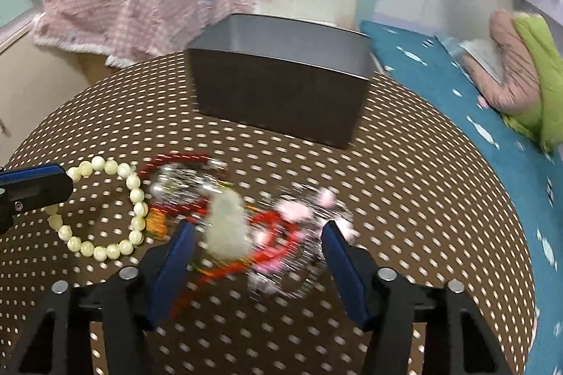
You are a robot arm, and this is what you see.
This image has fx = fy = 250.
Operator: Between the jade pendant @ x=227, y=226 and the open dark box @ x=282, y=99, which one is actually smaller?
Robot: The jade pendant
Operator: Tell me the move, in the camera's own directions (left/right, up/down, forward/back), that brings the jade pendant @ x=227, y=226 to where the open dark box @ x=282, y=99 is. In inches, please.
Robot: Right: 1.4 inches, up: 3.3 inches, forward: 1.6 inches
